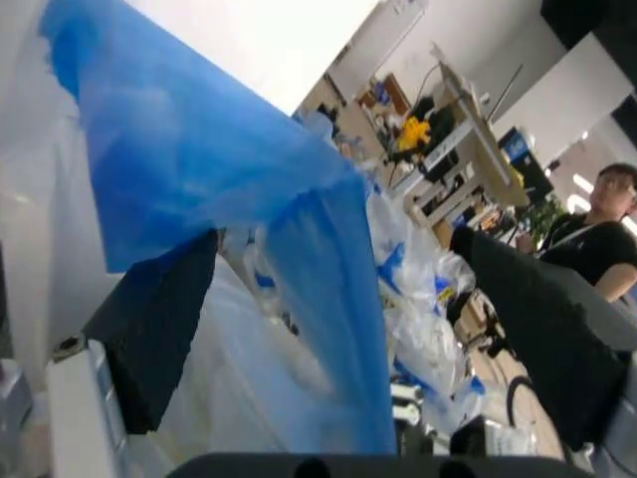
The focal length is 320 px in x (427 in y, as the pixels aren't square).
Are the camera and pixel (x=42, y=114) less than 500mm apart? (Y/N)
=> Y.
How far would I have to move to get from pixel (x=405, y=421) to pixel (x=260, y=81) in a straight line (millimeters)? Answer in a sentence.
=> The Euclidean distance from pixel (x=405, y=421) to pixel (x=260, y=81) measures 406mm.
Say which is more distant from the camera: pixel (x=255, y=48) or pixel (x=403, y=256). Answer in a sentence.
=> Of pixel (x=255, y=48) and pixel (x=403, y=256), the one farther from the camera is pixel (x=403, y=256).
Out of pixel (x=29, y=40) and pixel (x=260, y=81), which is closer in? Answer in a sentence.
=> Of pixel (x=29, y=40) and pixel (x=260, y=81), the one in front from the camera's view is pixel (x=29, y=40).
How far from pixel (x=42, y=114) is pixel (x=255, y=48) (millimeters)? Tell me briefly.
=> Straight-line distance, pixel (x=255, y=48) to pixel (x=42, y=114): 247mm.
What's the distance to pixel (x=405, y=421) from the camera position (millimeters)? Answer in a sentence.
=> From the lens, pixel (x=405, y=421) is about 230mm away.
